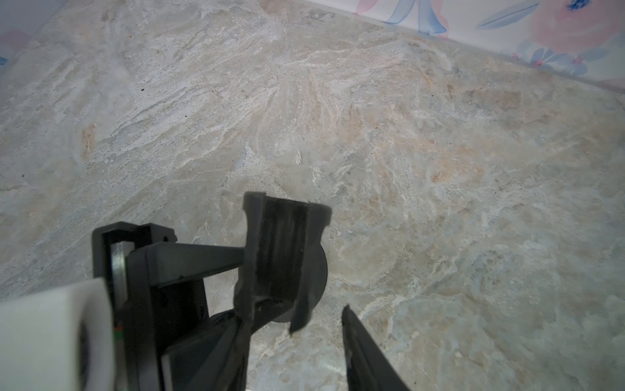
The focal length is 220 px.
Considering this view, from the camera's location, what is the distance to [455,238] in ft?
1.04

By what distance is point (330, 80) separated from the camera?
0.40m

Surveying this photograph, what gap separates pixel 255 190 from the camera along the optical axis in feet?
1.06

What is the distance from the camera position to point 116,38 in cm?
40.2

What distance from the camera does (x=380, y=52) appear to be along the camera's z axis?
43.1 cm

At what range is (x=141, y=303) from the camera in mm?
108

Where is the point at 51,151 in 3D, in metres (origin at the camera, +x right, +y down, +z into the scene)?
(-0.367, -0.062, 0.324)

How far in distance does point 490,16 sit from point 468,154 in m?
0.27

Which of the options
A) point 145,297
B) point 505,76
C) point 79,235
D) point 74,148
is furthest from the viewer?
point 505,76

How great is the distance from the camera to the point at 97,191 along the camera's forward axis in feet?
1.01

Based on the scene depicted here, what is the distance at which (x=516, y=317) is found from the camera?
0.29 meters

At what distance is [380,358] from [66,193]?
16.75 inches

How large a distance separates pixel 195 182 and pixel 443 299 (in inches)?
14.75

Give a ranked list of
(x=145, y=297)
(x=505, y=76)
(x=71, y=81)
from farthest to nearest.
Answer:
(x=505, y=76) > (x=71, y=81) > (x=145, y=297)

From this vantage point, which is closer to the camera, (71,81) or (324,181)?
(324,181)

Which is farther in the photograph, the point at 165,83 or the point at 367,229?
the point at 165,83

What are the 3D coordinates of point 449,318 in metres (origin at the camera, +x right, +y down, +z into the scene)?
(0.194, 0.148, 0.282)

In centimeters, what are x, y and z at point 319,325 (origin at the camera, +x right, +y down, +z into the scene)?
(2.6, 14.9, 27.0)

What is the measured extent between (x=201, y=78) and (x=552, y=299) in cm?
61.5

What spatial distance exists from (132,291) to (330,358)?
0.773ft

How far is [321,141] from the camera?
0.36 metres

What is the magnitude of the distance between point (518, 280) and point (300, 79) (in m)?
0.44

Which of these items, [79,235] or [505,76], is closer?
[79,235]
